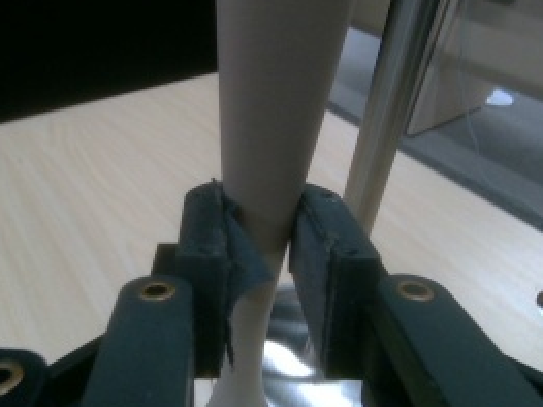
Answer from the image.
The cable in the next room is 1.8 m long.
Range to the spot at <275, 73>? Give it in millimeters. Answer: 71 mm.
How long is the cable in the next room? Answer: 1.8 m
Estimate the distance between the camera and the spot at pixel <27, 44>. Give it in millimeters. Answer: The depth is 668 mm.
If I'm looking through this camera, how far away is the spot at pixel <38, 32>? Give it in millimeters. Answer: I'd estimate 671 mm.
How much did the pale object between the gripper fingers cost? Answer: The photo can't show that.
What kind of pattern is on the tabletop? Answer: A light wood grain.
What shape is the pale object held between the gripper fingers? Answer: It is long and rounded, narrowing below the fingers and flaring out again at the bottom.
